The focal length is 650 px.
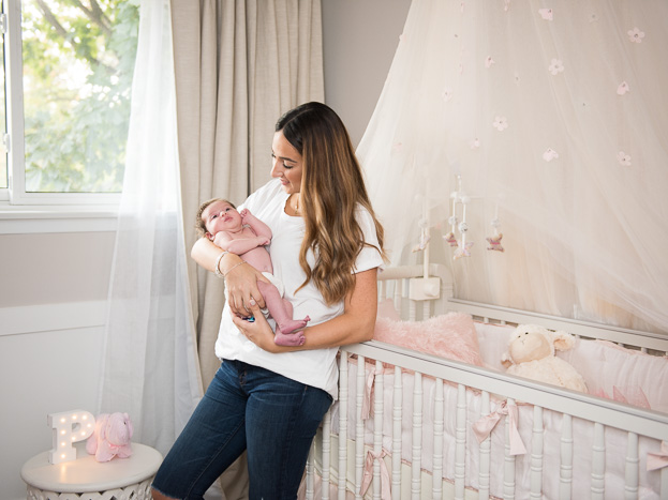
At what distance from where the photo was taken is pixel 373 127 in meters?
2.29

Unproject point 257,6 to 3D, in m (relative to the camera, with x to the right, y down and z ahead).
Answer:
(-0.33, -1.05, 2.78)

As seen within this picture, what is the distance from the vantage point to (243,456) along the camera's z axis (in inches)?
109

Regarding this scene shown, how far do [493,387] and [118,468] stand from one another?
1168 millimetres

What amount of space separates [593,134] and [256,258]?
960 millimetres

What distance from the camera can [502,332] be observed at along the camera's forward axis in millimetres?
2400

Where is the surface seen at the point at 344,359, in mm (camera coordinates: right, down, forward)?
(32, 327, 1929)

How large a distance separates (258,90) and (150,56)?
0.49 metres

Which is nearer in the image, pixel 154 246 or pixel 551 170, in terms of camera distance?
pixel 551 170

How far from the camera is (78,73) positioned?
2.49 m

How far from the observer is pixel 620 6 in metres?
1.65

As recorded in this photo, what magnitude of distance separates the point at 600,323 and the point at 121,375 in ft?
5.76

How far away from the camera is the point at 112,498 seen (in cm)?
187

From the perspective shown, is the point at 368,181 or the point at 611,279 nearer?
the point at 611,279

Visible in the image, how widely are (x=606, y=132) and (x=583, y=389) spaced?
2.72ft

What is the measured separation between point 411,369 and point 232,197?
1.29 m

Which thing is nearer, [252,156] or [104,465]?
[104,465]

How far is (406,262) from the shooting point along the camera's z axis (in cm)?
271

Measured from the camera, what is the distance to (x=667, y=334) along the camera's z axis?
2.06 meters

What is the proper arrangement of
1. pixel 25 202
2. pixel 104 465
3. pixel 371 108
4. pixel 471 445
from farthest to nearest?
pixel 371 108, pixel 25 202, pixel 104 465, pixel 471 445

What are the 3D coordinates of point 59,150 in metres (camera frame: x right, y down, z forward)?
(-1.07, -0.39, 2.49)

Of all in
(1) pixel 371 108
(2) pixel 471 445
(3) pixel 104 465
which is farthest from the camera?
(1) pixel 371 108

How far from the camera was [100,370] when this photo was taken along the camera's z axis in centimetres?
247
